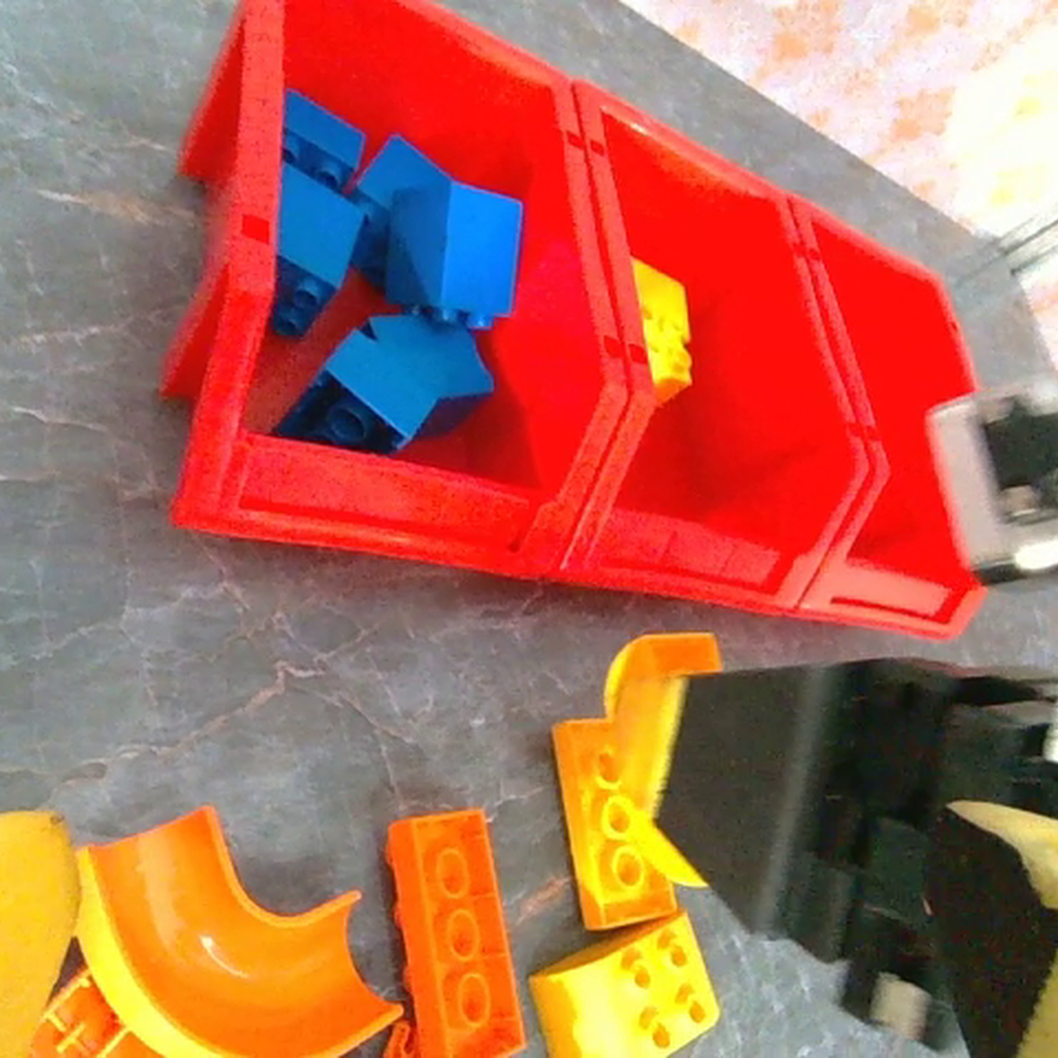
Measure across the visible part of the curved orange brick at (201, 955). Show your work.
Real span: about 6.1 cm
Opposite edges: (102, 990), (354, 902)
Span in the image = sqrt((354 - 102)^2 + (990 - 902)^2) = 267 px
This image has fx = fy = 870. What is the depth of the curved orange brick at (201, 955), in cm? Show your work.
Distance from the camera = focal length * real span / span in the image = 870 * 6.1 / 267 = 19.9 cm
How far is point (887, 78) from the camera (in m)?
0.65
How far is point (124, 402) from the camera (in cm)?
25.7
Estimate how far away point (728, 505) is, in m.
0.37
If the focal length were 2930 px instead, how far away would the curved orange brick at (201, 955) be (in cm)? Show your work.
Distance from the camera = focal length * real span / span in the image = 2930 * 6.1 / 267 = 66.9 cm
